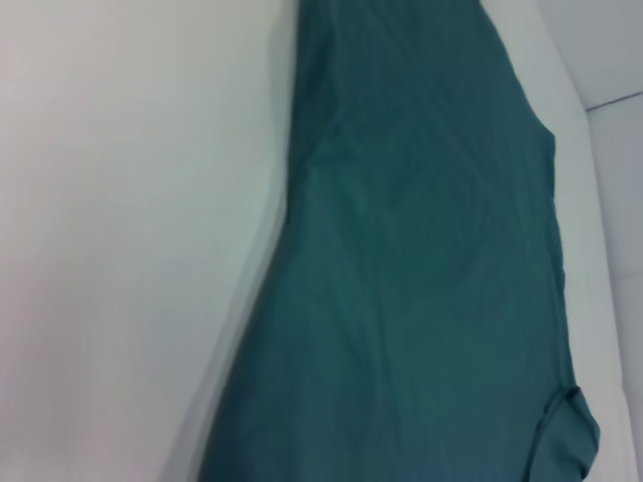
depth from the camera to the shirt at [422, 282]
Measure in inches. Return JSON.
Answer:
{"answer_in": 16.3}
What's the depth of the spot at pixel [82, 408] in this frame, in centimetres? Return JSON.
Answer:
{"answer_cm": 18.8}
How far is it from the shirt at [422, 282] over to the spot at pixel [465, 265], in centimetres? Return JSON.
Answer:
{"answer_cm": 9.0}
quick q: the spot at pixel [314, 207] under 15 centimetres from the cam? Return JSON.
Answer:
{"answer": false}
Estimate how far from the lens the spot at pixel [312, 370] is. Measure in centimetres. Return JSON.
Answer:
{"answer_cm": 28.4}
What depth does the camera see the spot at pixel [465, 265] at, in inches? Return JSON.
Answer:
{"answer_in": 19.2}
